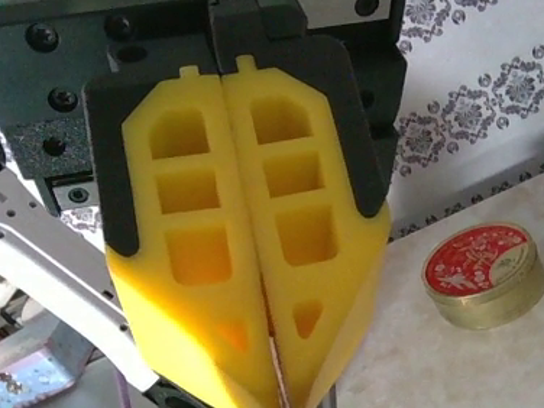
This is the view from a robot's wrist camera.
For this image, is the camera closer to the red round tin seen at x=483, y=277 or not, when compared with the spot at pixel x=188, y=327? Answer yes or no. No.
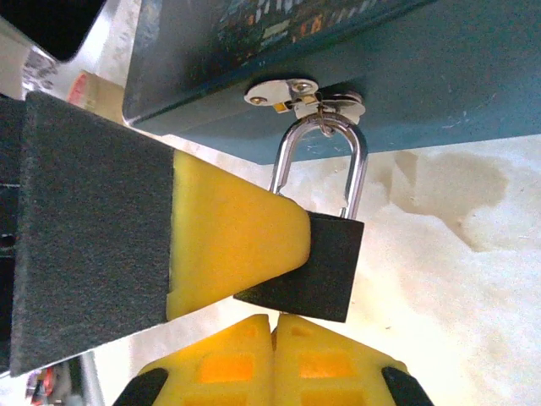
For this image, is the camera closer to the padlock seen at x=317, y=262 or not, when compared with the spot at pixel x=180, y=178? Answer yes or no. No.
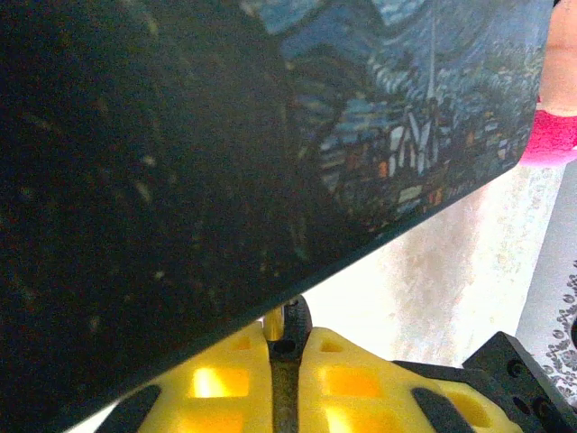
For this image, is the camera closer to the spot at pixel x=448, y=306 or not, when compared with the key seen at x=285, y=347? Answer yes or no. No.
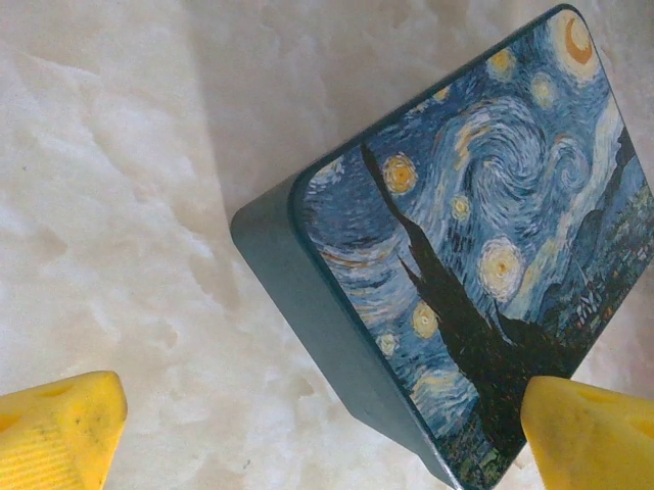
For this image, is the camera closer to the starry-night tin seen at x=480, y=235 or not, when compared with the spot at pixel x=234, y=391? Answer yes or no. Yes.
